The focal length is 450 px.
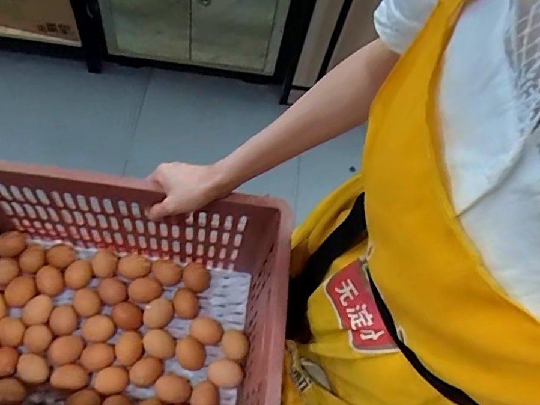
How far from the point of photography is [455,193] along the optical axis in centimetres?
25.8

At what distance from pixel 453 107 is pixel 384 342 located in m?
0.26

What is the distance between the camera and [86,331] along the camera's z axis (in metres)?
0.64

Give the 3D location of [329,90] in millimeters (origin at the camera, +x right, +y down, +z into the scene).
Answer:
(57, -114, 504)

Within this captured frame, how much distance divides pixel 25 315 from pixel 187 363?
0.26 meters

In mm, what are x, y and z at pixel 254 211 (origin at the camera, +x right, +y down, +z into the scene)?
(-23, 14, 587)

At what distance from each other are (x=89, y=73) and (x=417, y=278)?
5.486ft

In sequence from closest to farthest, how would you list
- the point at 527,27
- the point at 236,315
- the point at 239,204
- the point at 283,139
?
the point at 527,27 → the point at 283,139 → the point at 239,204 → the point at 236,315

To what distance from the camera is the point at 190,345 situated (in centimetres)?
67.0

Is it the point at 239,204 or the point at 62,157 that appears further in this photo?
the point at 62,157

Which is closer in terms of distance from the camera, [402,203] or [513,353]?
[513,353]

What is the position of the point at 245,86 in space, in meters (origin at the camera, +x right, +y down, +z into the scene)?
(-0.099, -0.402, 1.651)

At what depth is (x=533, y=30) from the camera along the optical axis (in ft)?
0.75

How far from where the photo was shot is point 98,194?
0.57 metres

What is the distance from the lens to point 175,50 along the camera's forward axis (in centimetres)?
160.1

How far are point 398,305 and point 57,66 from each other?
1703mm

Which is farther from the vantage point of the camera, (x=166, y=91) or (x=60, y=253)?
(x=166, y=91)

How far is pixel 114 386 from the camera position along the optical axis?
617mm

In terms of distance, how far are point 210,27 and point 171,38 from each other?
0.20m

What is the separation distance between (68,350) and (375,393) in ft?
1.48

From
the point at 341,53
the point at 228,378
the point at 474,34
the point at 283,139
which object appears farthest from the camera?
the point at 341,53

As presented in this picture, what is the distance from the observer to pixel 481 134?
9.90 inches

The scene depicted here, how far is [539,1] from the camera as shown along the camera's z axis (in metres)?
0.23
